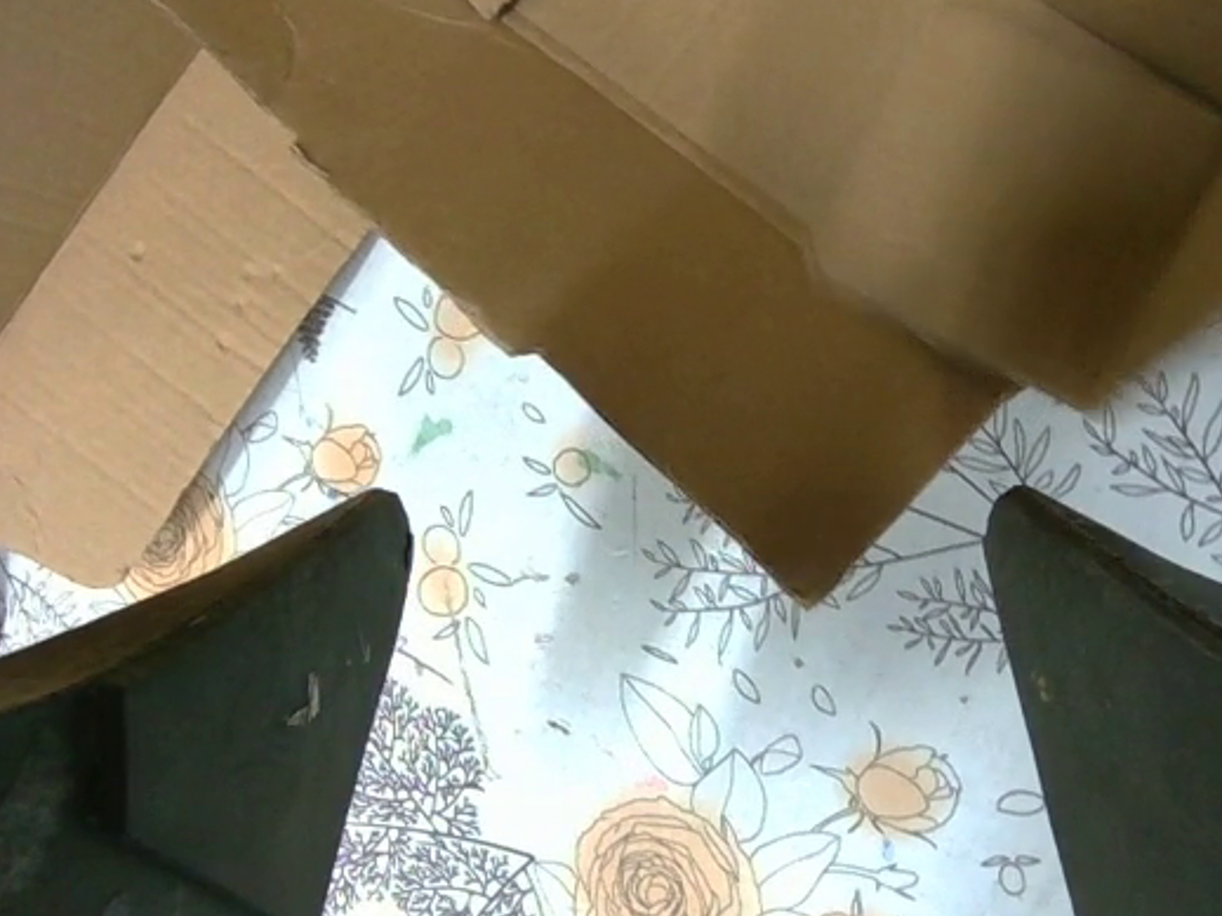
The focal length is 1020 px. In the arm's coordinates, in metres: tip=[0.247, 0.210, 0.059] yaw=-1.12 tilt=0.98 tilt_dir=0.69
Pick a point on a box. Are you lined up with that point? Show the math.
Box: at (848, 102)
Where the gripper would land if lowered straight down: (791, 492)
Gap right in the image ≈ 0.013 m
Gap up in the image ≈ 0.076 m
Image right, in the arm's axes = (cos(yaw), sin(yaw)) = (cos(-1.12), sin(-1.12)) = (0.436, -0.900)
Image up, in the arm's axes = (-sin(yaw), cos(yaw)) = (0.900, 0.436)
Move = gap right × image right + gap up × image up = 0.013 × (0.436, -0.900) + 0.076 × (0.900, 0.436) = (0.074, 0.021) m
Target = tip + move = (0.247, 0.210) + (0.074, 0.021) = (0.321, 0.231) m
Distance to move = √(0.074² + 0.021²) = 0.077 m
Lined up (within 0.02 m)? 0.077 ≥ 0.02, so no
